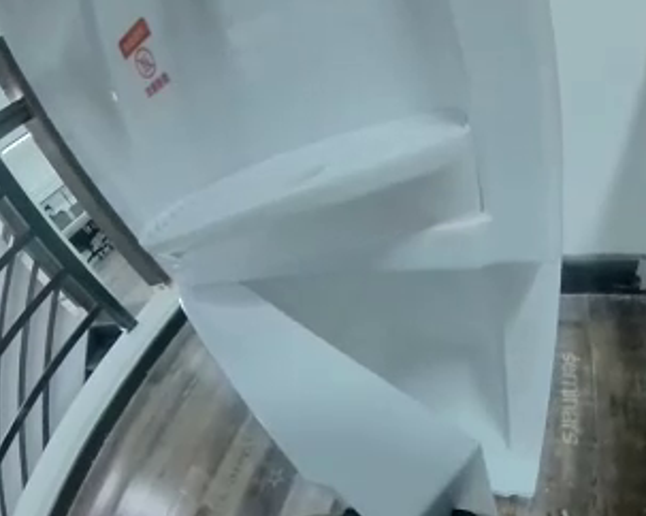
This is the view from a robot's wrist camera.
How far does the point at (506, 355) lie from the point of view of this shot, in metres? 0.192 meters
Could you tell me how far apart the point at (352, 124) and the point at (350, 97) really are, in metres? 0.012 meters
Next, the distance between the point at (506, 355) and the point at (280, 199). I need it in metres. 0.176 meters
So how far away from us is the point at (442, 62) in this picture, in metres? 0.108 meters
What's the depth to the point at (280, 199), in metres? 0.147 meters
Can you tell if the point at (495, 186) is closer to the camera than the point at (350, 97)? Yes
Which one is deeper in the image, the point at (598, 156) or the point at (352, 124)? The point at (598, 156)
